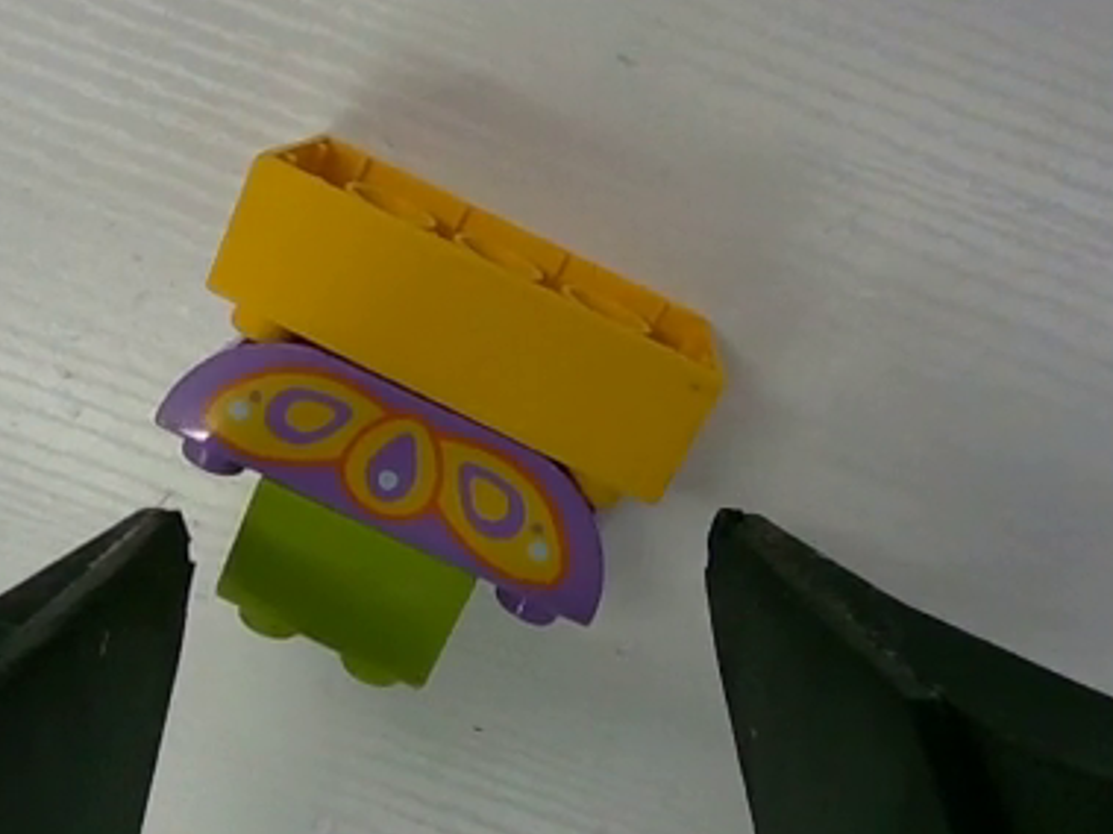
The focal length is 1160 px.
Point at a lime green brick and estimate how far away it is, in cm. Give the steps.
Pixel: (312, 571)
Edges: (236, 543), (444, 639)
Apparent size = sqrt((444 - 236)^2 + (639 - 543)^2) = 229 px
Actual size: about 3.2 cm
Distance from the camera = focal length * actual size / apparent size = 1160 * 3.2 / 229 = 16.2 cm
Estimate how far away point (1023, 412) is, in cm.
16.6
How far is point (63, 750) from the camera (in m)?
0.106
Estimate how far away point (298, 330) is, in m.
0.145
